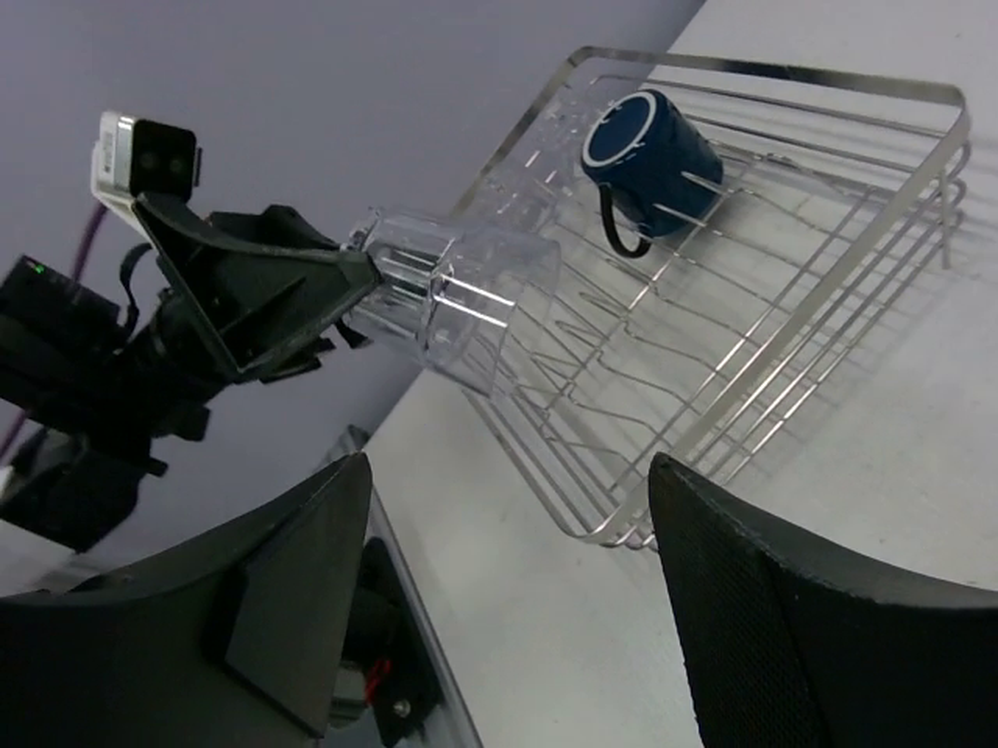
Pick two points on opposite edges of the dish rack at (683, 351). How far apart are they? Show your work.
Physical size ~ 39.2 cm
Edges: (496, 432), (844, 73)
Size in pixels = sqrt((844 - 496)**2 + (432 - 73)**2) = 500 px
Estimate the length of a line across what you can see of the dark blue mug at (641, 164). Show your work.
Physical size ~ 11.2 cm
Edges: (608, 110), (682, 228)
Size in pixels = sqrt((682 - 608)**2 + (228 - 110)**2) = 139 px
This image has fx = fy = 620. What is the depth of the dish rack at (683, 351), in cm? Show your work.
Depth = focal length * physical size / size in pixels = 620 * 39.2 / 500 = 48.6 cm
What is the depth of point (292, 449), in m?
0.778
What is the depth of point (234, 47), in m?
0.548
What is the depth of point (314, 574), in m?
0.105
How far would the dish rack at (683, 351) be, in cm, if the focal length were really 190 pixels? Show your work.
Depth = focal length * physical size / size in pixels = 190 * 39.2 / 500 = 14.9 cm
